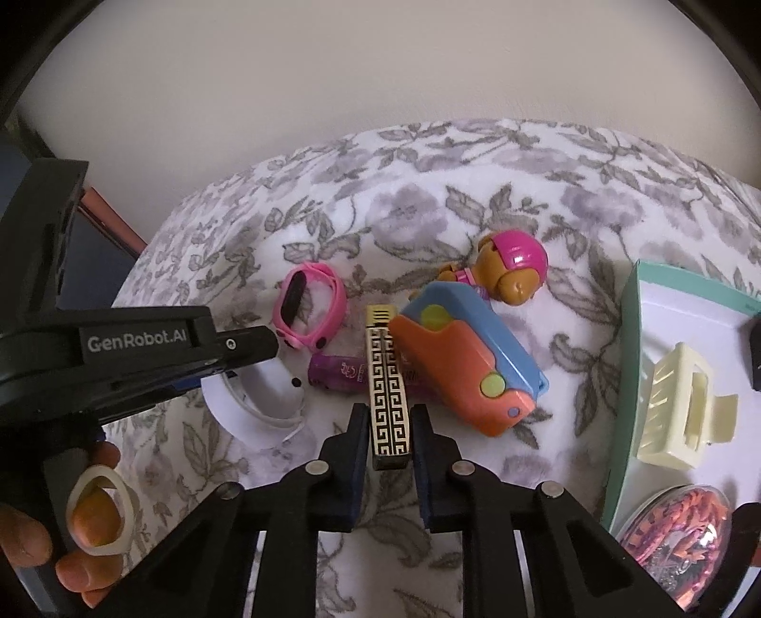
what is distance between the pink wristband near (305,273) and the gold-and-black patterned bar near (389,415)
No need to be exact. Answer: 137 mm
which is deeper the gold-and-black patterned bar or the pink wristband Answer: the pink wristband
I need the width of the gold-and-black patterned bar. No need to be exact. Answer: 14 mm
